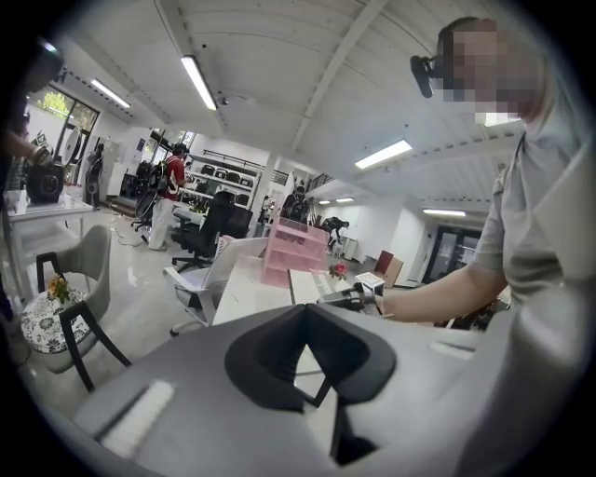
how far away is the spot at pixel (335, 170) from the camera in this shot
The z-distance from the camera to the spot at pixel (335, 170) is 12.2 feet.

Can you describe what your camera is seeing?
I see a bright workshop or office through a fisheye lens, with a person in a grey shirt reaching in from the right, a pink plastic organizer on a white table, and chairs, shelves and other people in the background.

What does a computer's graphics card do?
It processes and produces the images that are shown on the screen.

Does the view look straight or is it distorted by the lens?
Distorted, with a fisheye curve and dark corners.

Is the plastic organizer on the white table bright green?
No, it's pink.

